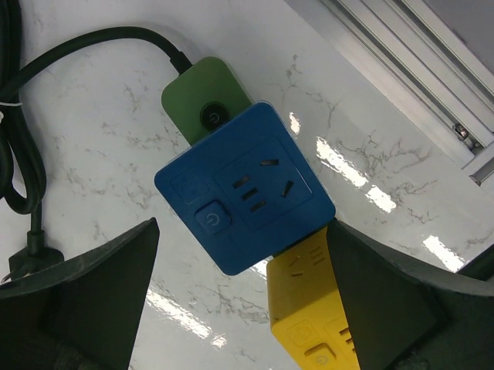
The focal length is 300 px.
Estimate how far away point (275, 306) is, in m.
0.155
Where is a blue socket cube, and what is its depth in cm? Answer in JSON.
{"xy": [245, 186], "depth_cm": 12.7}
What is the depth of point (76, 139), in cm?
21.9
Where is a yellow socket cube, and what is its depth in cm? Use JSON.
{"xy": [309, 312], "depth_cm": 14.2}
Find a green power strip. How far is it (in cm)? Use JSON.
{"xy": [202, 99], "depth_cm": 17.7}
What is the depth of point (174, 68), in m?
0.200
